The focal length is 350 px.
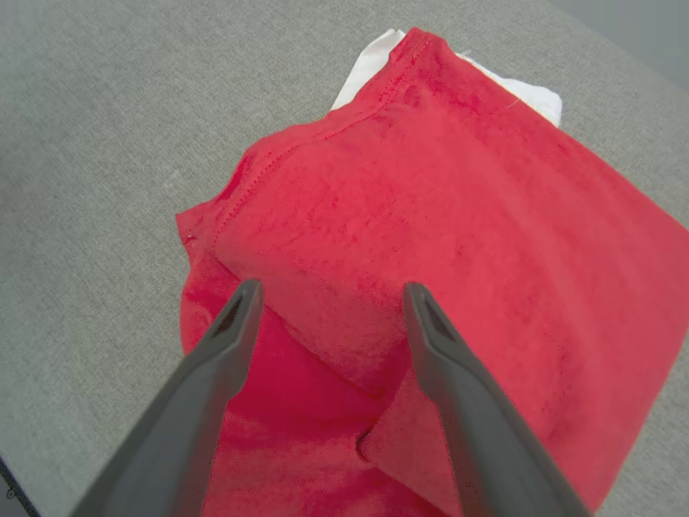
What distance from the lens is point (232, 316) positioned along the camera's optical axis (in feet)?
0.298

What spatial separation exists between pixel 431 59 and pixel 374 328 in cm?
15.7

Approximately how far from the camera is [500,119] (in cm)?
18.9

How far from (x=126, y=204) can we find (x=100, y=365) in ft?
0.284

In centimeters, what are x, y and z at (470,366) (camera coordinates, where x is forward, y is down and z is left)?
(7.9, 2.4, -2.7)

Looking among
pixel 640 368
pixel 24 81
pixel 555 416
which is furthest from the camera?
pixel 24 81

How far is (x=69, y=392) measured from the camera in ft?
0.534

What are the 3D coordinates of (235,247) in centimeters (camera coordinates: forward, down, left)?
(14.0, -0.4, 4.4)

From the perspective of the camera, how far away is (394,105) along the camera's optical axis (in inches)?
7.46

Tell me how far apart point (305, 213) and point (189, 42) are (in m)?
0.171

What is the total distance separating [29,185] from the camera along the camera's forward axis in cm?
19.0

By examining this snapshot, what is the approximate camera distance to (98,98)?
20.6cm

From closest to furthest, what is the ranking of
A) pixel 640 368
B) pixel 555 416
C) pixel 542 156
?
pixel 555 416 → pixel 640 368 → pixel 542 156

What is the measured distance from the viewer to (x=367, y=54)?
0.225 meters

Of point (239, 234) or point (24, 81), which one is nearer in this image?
point (239, 234)

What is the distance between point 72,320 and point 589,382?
22.9cm

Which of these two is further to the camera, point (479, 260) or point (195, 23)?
point (195, 23)

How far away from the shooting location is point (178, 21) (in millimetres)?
228

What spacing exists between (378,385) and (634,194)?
160mm

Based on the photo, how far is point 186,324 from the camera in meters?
0.149

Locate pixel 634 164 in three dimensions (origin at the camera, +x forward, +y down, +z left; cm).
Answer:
(22.2, -5.7, -17.6)

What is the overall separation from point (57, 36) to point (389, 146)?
0.247 metres

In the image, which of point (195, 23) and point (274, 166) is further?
point (195, 23)
